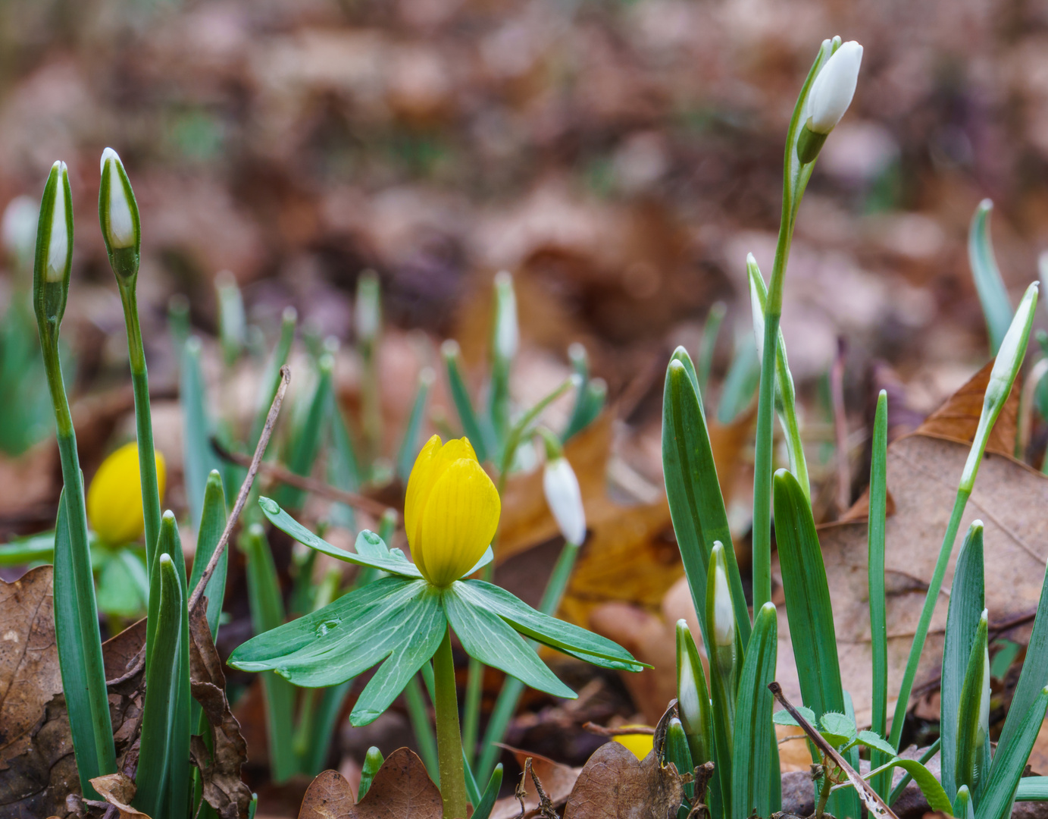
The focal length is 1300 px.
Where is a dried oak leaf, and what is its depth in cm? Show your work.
Position in the image: (920, 548)
Opposite edges: (798, 696), (1015, 391)
Size in pixels = √((1015 − 798)² + (696 − 391)²) = 374 px
True size ≈ 6.1 cm
Depth = focal length × true size / size in pixels = 1300 × 6.1 / 374 = 21.2 cm
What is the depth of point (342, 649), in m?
0.15
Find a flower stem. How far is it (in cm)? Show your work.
Position in the image: (142, 421)
Opposite edges: (129, 280), (150, 569)
Size in pixels = √((150 − 129)² + (569 − 280)²) = 290 px
True size ≈ 3.5 cm
Depth = focal length × true size / size in pixels = 1300 × 3.5 / 290 = 15.7 cm
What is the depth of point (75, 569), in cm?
16.1
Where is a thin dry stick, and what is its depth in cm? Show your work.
Position in the image: (243, 487)
Opposite edges: (191, 610), (289, 368)
Size in pixels = √((289 − 191)² + (610 − 368)²) = 261 px
True size ≈ 3.3 cm
Depth = focal length × true size / size in pixels = 1300 × 3.3 / 261 = 16.4 cm
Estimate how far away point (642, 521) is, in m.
0.29
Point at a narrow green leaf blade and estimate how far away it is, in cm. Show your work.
Position in the image: (880, 588)
Opposite edges: (883, 390), (883, 796)
Size in pixels = 796 − 390 = 406 px
True size ≈ 5.3 cm
Depth = focal length × true size / size in pixels = 1300 × 5.3 / 406 = 17.0 cm
